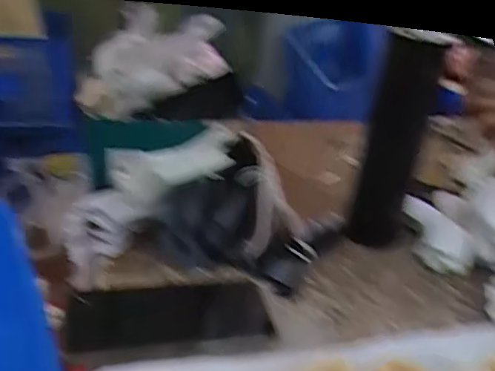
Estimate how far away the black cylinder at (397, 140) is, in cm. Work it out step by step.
Opposite edges: (420, 39), (370, 246)
Real size ≈ 22.6 cm
Size in pixels = √((420 − 370)² + (246 − 39)²) = 213 px
Focal length ≈ 520 px
Distance = focal length × real size ÷ size in pixels = 520 × 22.6 ÷ 213 = 55.2 cm
